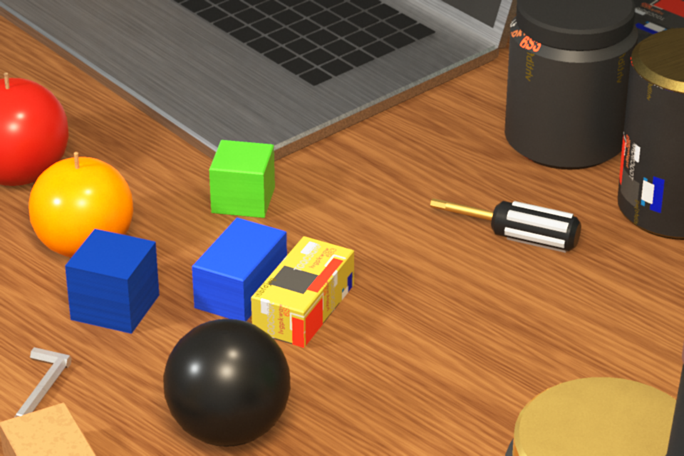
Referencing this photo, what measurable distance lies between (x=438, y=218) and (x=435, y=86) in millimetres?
154

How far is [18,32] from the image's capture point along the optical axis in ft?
4.565

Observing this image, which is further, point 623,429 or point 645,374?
point 645,374

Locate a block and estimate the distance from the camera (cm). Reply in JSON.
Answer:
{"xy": [236, 268], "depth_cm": 110.7}

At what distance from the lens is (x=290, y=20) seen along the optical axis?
1379mm

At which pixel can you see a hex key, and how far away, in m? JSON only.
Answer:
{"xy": [48, 379], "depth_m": 1.066}

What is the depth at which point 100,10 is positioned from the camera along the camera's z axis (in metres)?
1.393

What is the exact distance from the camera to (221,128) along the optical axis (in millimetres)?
1264

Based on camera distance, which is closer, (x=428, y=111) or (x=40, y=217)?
(x=40, y=217)

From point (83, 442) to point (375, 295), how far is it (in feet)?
0.716

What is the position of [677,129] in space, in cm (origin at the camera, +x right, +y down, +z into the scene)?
(19.5, -5.7, 113.4)

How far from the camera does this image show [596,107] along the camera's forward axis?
1214 millimetres

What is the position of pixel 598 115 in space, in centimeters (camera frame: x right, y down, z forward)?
(16.0, -7.1, 121.8)

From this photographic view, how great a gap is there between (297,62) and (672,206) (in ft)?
0.981

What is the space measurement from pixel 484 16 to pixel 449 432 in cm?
41.1

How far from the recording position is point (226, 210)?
1.202 m

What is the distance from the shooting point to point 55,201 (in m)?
1.133

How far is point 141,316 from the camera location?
1117 mm

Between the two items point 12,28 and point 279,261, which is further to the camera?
point 12,28
